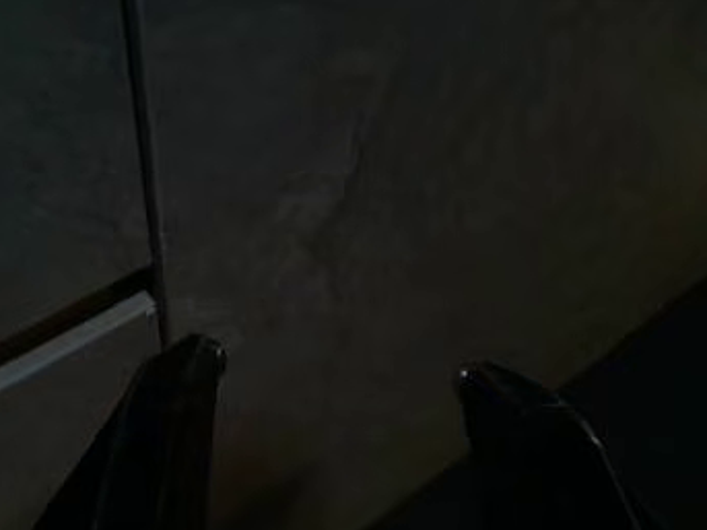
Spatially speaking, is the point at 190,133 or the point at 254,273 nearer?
the point at 190,133

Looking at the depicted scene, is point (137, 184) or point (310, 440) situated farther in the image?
point (310, 440)

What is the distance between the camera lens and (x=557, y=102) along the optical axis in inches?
12.69

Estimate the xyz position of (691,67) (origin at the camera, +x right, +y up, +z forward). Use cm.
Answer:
(15.3, 9.0, 39.1)

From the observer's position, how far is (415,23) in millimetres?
225

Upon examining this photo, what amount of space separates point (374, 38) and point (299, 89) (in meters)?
0.024

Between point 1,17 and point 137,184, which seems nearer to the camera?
point 1,17

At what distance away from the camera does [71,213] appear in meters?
0.189

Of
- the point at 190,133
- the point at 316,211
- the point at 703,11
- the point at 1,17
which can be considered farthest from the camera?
the point at 703,11

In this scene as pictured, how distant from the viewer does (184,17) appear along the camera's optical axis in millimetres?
170

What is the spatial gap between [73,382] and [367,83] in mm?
120

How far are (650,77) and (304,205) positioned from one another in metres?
0.192

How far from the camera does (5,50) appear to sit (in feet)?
0.482

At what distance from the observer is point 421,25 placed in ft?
0.745

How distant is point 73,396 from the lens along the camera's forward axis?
242mm

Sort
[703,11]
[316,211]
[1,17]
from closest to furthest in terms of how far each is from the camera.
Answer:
[1,17] < [316,211] < [703,11]

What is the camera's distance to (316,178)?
24.7cm

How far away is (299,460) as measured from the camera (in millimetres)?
438

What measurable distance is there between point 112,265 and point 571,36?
0.176 metres

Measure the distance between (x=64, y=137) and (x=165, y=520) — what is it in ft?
0.380

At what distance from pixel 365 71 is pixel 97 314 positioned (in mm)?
100

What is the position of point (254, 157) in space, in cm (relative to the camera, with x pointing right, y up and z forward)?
(-2.6, 2.9, 22.0)

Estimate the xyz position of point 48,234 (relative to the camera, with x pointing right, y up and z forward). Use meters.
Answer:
(-0.071, 0.007, 0.188)
